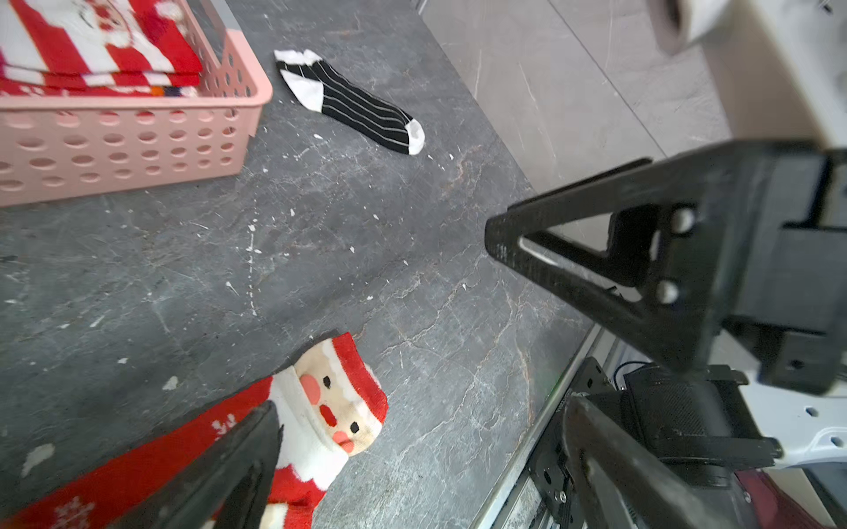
### If the striped sock at (324,92) were moved to the opposite side of the gripper, would it then be to the right of the gripper from the camera's view? Format: JSON
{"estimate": "yes"}

### If I push the basket at (77,146) from its right side, will it move away from the centre or toward the centre of the photo? Format: JSON
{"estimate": "away from the centre"}

### Which side of the striped sock at (324,92) is its far side from the gripper, right or left, as the camera sees it? Format: JSON
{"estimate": "left"}

### Compared with the spot now at the image centre, does the basket at (77,146) slip out of the picture later or earlier when the camera turns right? Format: JSON
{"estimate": "earlier"}

